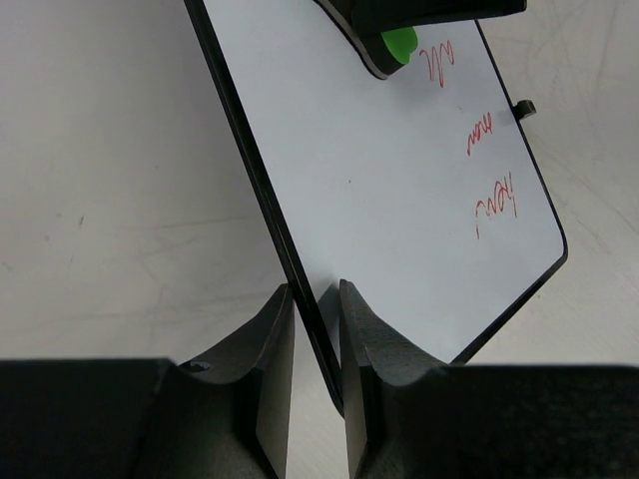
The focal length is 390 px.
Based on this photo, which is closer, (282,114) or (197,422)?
(197,422)

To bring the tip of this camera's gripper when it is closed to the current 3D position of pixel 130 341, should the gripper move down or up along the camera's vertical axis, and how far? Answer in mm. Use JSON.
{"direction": "down", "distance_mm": 58}

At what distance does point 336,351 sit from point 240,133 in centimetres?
9.2

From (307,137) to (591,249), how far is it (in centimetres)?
33.0

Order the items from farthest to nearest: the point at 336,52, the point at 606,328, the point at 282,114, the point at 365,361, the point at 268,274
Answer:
the point at 606,328
the point at 268,274
the point at 336,52
the point at 282,114
the point at 365,361

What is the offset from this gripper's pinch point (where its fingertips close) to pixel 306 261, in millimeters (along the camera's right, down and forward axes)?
(-4, -11, 4)

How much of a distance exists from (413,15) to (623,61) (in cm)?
34.4

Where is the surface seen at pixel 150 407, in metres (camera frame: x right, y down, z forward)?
(-0.014, 0.013, 0.032)

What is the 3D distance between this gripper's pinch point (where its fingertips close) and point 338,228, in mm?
32

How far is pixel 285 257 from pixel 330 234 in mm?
24

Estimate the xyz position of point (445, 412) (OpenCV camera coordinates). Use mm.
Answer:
(10, 14, 32)

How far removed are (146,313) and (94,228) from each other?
0.263 ft

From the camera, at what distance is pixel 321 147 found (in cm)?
17.4

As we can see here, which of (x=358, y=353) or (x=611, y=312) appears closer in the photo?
(x=358, y=353)

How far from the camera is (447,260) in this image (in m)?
0.21

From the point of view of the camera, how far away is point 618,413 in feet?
0.10

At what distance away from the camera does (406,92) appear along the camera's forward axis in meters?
0.23

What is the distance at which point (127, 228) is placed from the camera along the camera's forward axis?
0.31 metres

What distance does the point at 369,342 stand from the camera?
0.291ft

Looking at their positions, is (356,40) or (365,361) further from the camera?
(356,40)

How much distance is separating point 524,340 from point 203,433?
370 mm

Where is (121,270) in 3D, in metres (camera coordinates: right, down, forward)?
(-0.160, 0.020, 0.310)

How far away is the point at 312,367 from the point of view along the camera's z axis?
322mm

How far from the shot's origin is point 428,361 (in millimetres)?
76

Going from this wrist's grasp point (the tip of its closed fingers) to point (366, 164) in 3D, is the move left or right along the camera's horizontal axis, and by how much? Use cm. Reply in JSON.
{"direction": "right", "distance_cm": 2.4}

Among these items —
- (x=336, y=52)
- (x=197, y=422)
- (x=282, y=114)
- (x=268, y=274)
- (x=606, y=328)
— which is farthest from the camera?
(x=606, y=328)

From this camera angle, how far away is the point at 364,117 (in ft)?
0.65
